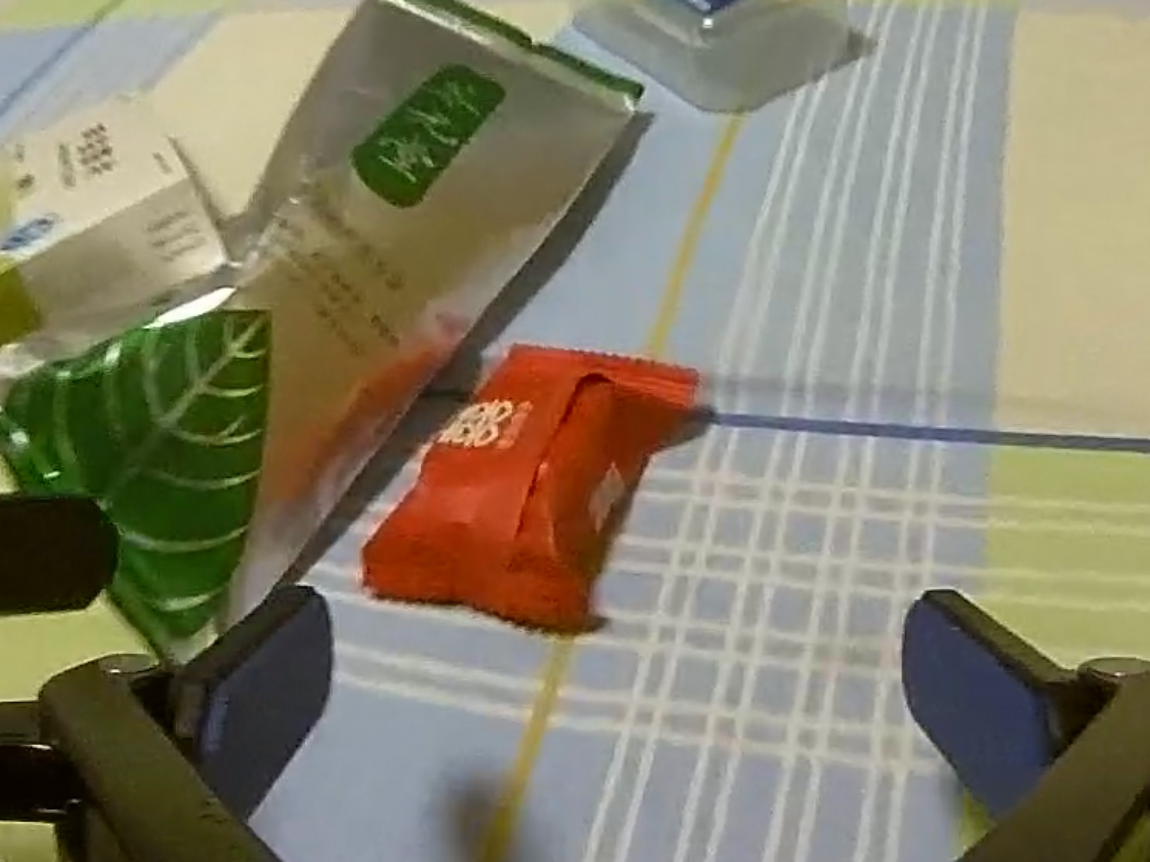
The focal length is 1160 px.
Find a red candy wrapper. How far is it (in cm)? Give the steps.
Location: (511, 506)
Opposite edges: (435, 436), (614, 520)
Apparent span = sqrt((614 - 435)**2 + (520 - 436)**2) = 198 px
True span ~ 3.9 cm
Distance = focal length * true span / apparent span = 1160 * 3.9 / 198 = 22.8 cm
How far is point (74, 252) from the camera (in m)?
0.24
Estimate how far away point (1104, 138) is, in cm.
29.2
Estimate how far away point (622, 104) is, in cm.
31.5
